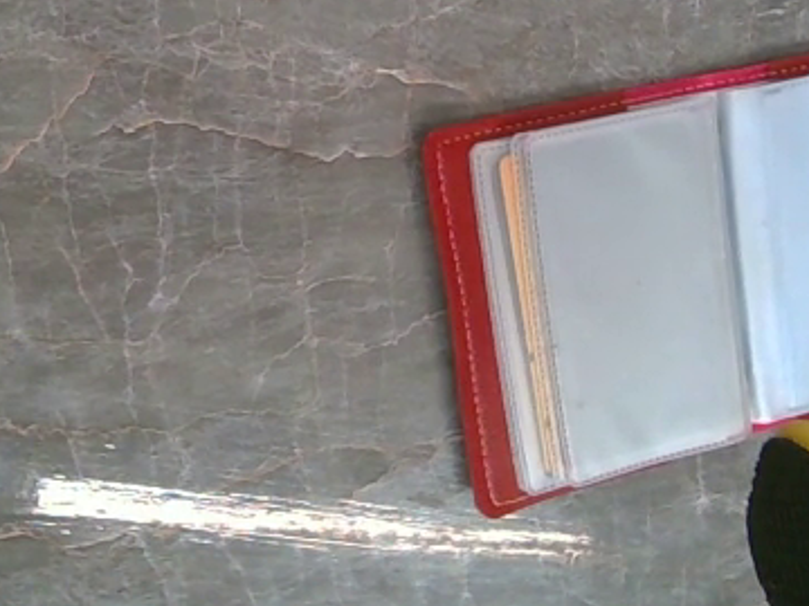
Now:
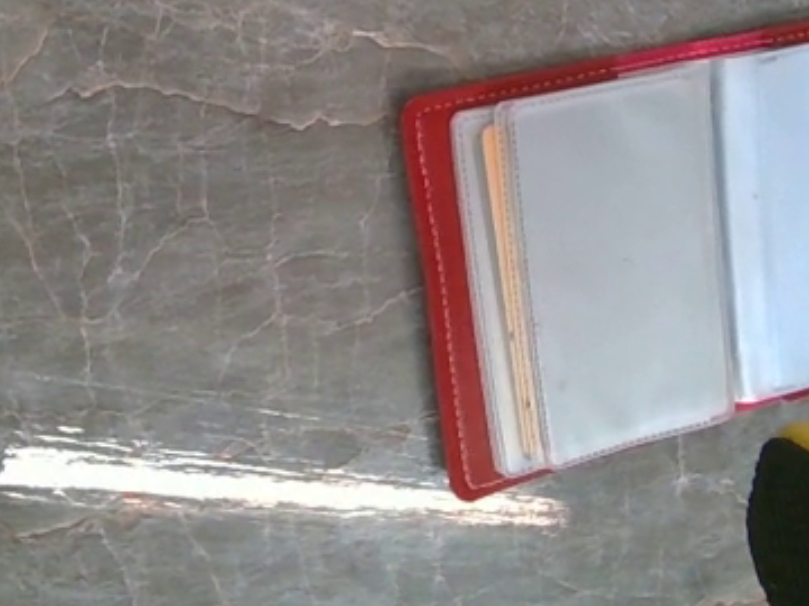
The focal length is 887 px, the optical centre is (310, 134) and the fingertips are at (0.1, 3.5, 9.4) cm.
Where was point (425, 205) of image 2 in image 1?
[447, 232]
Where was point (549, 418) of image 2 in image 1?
[569, 437]
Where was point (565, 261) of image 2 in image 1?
[582, 285]
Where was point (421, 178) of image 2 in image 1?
[442, 206]
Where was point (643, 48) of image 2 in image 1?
[652, 81]
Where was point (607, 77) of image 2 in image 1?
[618, 109]
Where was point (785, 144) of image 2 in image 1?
[792, 173]
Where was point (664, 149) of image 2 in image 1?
[674, 177]
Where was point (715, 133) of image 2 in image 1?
[724, 162]
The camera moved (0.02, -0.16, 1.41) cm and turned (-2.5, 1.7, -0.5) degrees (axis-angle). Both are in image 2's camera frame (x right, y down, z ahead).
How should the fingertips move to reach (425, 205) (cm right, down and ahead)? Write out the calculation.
Match in image 1: (447, 232)
Lens distortion: small
Corrected for the turn = (447, 232) rotated by (2.5, -1.7, 0.5) degrees = (419, 194)
Parallax in y = 194 - 205 = -11 px
Pixels from centre = 194 - 134 = 60 px
Depth = (focal length * move down - pixels from centre * move ahead) / parallax = (887 * (-0.16) - 60 * 1.41) / (-11) = (-141.92 - 84.6) / (-11) = -226.52 / (-11) = 20.6 cm
Right of the camera = (x - centre x) * depth / focal length = (425 - 310) * 20.6 / 887 = 2.7 cm
Down from the camera = (y - centre y) * depth / focal length = (205 - 134) * 20.6 / 887 = 1.6 cm
From the fingertips = (right, down, depth) - fingertips = (2.7, 1.6, 20.6) - (0.1, 3.5, 9.4) = (2.6, -1.9, 11.2) cm
Between the fingers? no
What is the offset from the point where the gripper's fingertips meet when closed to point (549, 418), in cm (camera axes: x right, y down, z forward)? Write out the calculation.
Match in image 1: (569, 437)
Lens distortion: small
Corrected for the turn = (569, 437) rotated by (2.5, -1.7, 0.5) degrees = (535, 394)
Parallax in y = 394 - 418 = -24 px
Pixels from centre = 394 - 134 = 260 px
Depth = (focal length * move down - pixels from centre * move ahead) / parallax = (887 * (-0.16) - 260 * 1.41) / (-24) = (-141.92 - 366.6) / (-24) = -508.52 / (-24) = 21.2 cm
Right of the camera = (x - centre x) * depth / focal length = (549 - 310) * 21.2 / 887 = 5.7 cm
Down from the camera = (y - centre y) * depth / focal length = (418 - 134) * 21.2 / 887 = 6.8 cm
From the fingertips = (right, down, depth) - fingertips = (5.7, 6.8, 21.2) - (0.1, 3.5, 9.4) = (5.6, 3.3, 11.8) cm
Between the fingers? no
